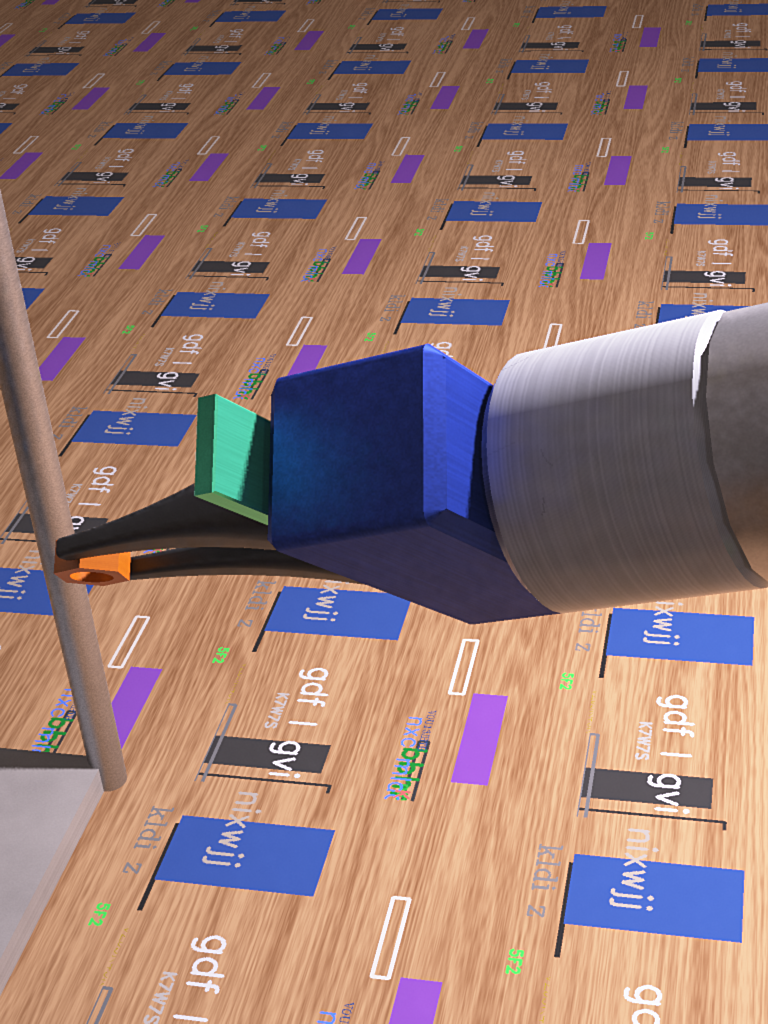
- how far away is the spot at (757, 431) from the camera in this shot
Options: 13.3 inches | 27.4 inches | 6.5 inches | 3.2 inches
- 13.3 inches
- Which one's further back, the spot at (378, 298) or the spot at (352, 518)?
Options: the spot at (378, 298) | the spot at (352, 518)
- the spot at (378, 298)
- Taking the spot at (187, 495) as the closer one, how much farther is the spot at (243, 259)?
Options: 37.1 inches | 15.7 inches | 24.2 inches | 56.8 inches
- 37.1 inches
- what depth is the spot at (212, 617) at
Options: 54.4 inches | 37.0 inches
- 37.0 inches
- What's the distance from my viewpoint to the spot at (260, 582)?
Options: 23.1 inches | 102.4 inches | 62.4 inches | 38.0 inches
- 38.0 inches
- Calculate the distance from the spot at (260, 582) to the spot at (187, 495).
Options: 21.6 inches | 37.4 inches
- 21.6 inches
